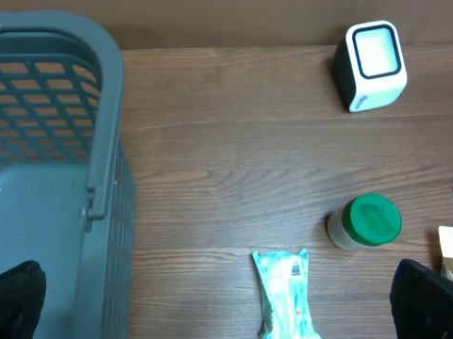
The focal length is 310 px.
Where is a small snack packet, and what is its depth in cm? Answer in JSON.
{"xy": [280, 265], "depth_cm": 42.6}
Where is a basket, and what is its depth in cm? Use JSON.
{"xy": [21, 194], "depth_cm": 47.7}
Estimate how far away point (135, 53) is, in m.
0.584
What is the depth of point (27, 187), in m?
0.481
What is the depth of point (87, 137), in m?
0.417
